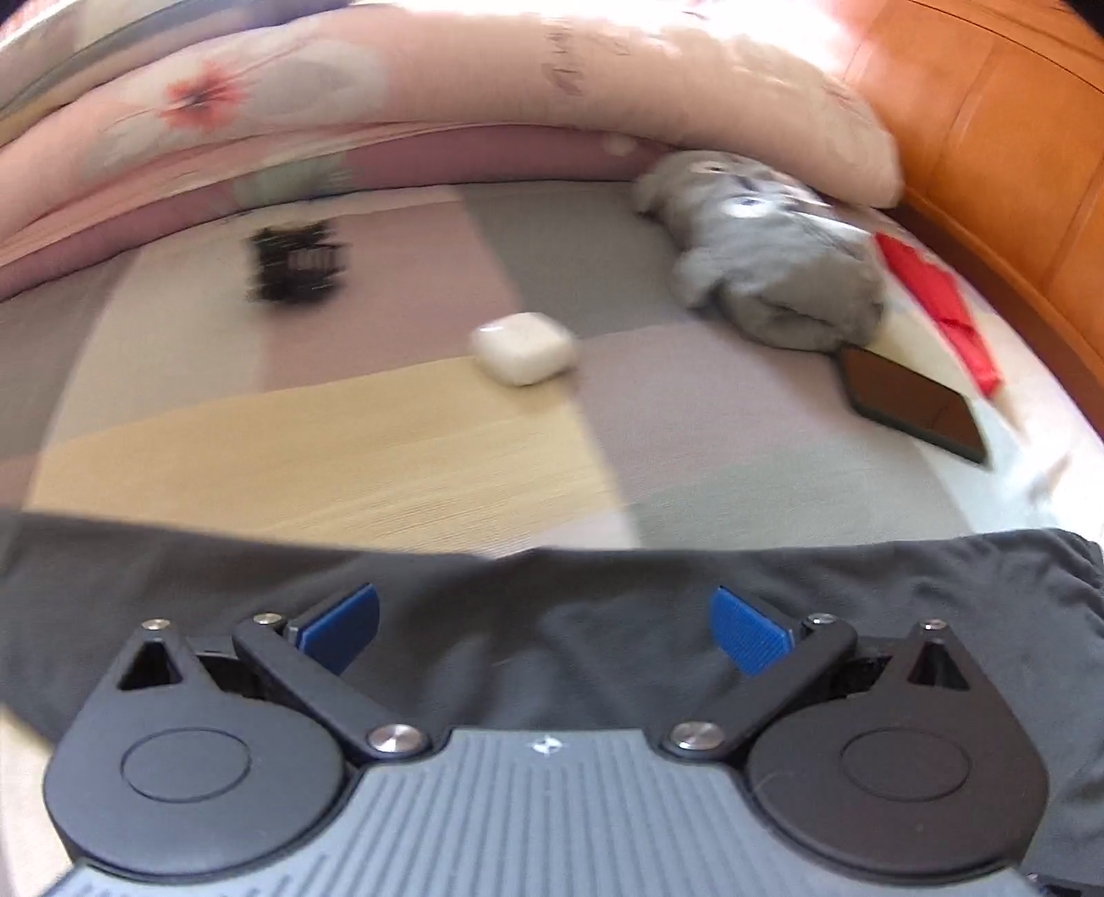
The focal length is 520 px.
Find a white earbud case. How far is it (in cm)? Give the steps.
Position in the image: (525, 349)
Endpoints: (477, 364), (572, 333)
Apparent size = √((572 − 477)² + (364 − 333)²) = 100 px
Actual size ≈ 5.8 cm
Distance = focal length × actual size / apparent size = 520 × 5.8 / 100 = 30.2 cm
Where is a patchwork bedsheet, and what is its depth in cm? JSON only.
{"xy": [415, 442], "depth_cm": 25.2}
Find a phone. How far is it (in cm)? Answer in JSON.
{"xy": [911, 404], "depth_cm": 31.7}
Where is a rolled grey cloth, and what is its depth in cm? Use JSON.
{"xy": [766, 249], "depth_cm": 31.0}
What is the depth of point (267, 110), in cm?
31.3
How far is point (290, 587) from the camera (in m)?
0.191
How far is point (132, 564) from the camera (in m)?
0.180
